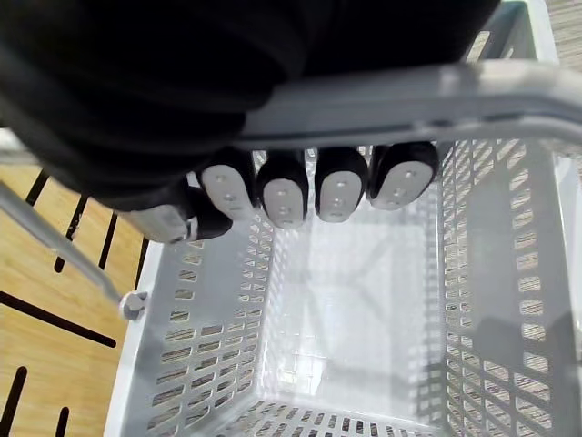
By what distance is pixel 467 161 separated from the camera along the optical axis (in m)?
0.25

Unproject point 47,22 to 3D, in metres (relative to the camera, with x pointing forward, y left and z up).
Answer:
(0.037, 0.033, 0.029)

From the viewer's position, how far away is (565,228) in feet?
0.42

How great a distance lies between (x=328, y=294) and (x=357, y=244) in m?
0.07

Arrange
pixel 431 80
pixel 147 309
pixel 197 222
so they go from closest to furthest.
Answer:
pixel 431 80, pixel 197 222, pixel 147 309

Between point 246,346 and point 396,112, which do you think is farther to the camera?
point 246,346

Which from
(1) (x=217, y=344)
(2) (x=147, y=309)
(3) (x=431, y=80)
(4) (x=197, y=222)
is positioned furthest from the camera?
(1) (x=217, y=344)

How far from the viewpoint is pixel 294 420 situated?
27.4cm

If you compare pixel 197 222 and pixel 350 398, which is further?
pixel 350 398

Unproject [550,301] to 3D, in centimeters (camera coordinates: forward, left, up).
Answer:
(13.5, -13.3, -3.6)

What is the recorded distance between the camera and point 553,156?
136 mm

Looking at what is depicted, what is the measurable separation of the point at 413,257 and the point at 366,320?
0.09 metres

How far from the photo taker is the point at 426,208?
334 mm

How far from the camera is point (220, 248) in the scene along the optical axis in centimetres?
24.9

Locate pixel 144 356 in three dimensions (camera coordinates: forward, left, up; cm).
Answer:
(17.7, 9.0, -8.2)

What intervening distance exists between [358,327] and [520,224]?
206mm

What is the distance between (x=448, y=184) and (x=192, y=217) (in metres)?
0.30

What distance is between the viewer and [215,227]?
0.322ft

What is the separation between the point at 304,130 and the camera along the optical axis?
0.206 ft

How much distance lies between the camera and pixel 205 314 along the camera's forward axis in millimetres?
235

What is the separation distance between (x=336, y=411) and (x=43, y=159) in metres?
0.34

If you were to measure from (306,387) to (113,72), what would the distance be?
13.66 inches
